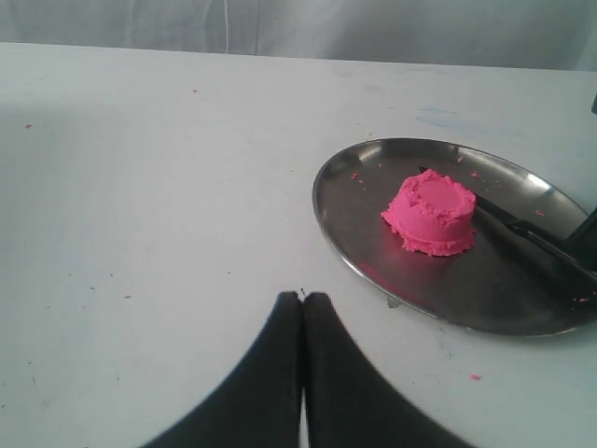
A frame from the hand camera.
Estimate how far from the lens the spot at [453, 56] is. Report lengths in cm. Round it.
83 centimeters
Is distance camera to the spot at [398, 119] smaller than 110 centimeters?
yep
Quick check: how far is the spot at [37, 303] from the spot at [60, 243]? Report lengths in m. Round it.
0.06 meters
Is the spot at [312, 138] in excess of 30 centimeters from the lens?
yep
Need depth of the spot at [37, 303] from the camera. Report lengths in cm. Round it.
29 centimeters
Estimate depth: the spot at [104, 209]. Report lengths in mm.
370 millimeters
